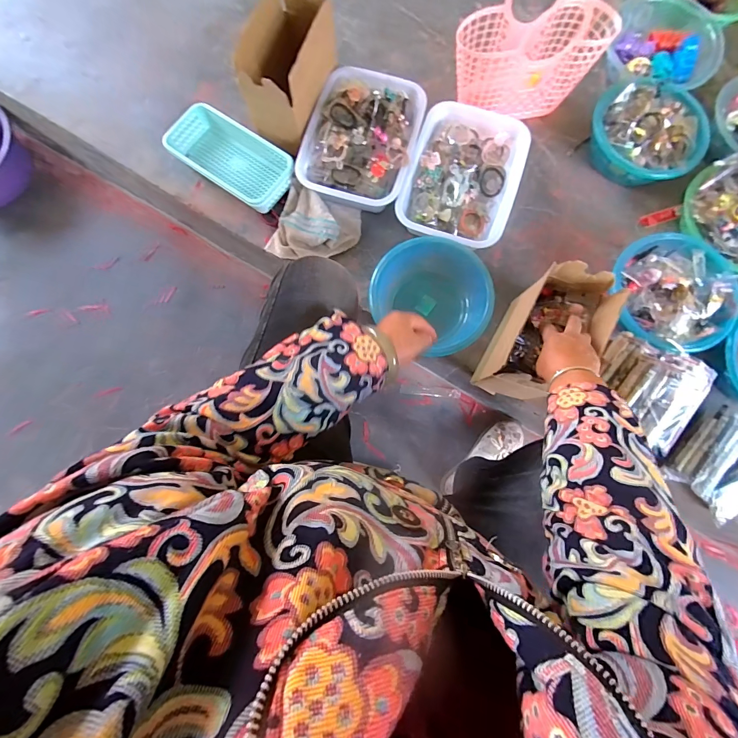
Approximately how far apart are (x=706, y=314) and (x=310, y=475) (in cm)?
78.4

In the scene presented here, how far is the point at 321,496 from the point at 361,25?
3.562 ft

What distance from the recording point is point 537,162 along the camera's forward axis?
2.547 ft

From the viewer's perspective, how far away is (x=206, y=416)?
30.9 cm

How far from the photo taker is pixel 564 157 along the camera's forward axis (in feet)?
2.579

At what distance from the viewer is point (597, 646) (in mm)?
226

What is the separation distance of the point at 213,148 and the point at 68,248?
0.486 m

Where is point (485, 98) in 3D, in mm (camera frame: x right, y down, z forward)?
(239, -552, 727)

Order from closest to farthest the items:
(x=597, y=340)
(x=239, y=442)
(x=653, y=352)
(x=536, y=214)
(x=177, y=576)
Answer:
1. (x=177, y=576)
2. (x=239, y=442)
3. (x=597, y=340)
4. (x=653, y=352)
5. (x=536, y=214)

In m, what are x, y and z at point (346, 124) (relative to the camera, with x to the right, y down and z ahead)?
(-0.045, -0.480, 0.699)

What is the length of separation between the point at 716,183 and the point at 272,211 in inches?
34.30

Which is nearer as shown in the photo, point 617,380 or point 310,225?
point 617,380

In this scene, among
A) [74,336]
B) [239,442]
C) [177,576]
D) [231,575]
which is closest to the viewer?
[177,576]

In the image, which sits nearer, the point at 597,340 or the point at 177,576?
the point at 177,576

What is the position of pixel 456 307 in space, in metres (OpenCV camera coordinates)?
(0.176, -0.125, 0.715)

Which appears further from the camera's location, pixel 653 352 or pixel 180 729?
pixel 653 352

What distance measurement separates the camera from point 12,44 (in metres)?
0.811

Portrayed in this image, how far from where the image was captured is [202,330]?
0.948m

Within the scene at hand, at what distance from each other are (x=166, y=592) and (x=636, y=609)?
28.0cm

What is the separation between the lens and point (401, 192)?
701 mm

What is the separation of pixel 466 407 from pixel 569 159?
0.600m

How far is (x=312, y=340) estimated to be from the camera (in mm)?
394

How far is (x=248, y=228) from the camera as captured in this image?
2.468 feet
